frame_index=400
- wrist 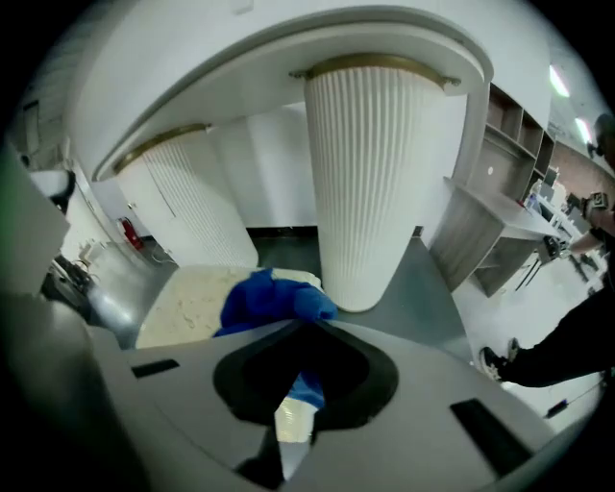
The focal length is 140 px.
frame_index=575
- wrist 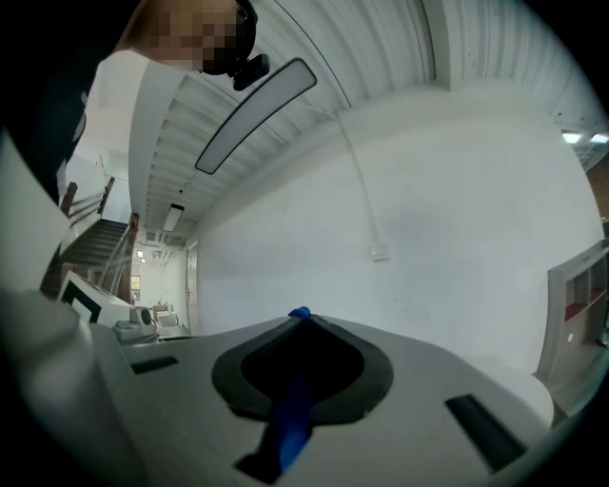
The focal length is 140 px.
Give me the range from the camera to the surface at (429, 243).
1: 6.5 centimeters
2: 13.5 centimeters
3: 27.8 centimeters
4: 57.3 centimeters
4
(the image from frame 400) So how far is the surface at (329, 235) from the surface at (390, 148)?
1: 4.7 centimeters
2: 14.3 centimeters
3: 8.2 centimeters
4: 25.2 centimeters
4
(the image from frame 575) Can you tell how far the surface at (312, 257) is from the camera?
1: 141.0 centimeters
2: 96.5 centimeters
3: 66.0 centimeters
2
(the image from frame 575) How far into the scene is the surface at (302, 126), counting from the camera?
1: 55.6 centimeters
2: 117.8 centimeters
2
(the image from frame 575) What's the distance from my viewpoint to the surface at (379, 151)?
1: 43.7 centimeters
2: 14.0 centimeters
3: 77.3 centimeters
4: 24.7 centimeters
3
